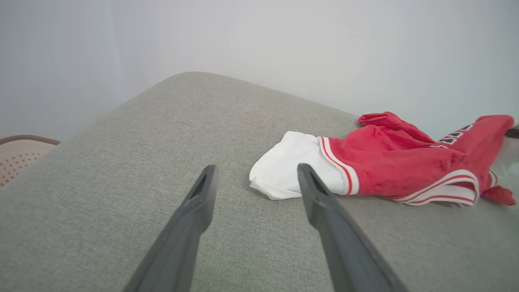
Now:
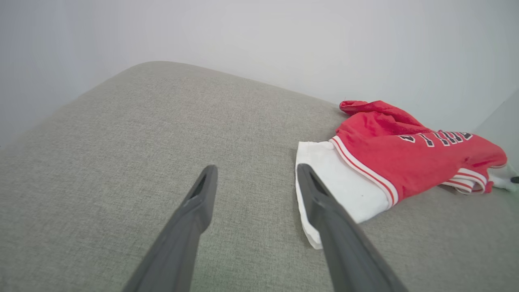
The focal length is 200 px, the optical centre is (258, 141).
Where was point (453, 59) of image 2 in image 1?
[480, 77]
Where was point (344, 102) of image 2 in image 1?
[363, 116]
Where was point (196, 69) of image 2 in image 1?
[230, 79]
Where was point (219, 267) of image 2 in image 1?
[254, 248]
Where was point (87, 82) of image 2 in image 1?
[128, 88]
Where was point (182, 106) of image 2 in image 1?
[220, 112]
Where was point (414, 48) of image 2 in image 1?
[440, 65]
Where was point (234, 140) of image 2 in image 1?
[266, 144]
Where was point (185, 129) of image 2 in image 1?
[223, 132]
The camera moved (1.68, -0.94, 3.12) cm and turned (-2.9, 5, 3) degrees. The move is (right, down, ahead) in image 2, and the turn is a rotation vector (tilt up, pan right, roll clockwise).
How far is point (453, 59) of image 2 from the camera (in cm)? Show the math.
In image 1: (480, 77)
Lens distortion: too large to triangulate
Depth by eye ~ 52.7 cm
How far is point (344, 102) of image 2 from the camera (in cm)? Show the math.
In image 1: (363, 116)
Lens distortion: small
Corrected for the turn = (363, 116) rotated by (2.9, -5, -3) degrees = (341, 102)
Shift in x = 341 - 344 = -3 px, too small to triangulate
Depth by eye ~ 39.7 cm
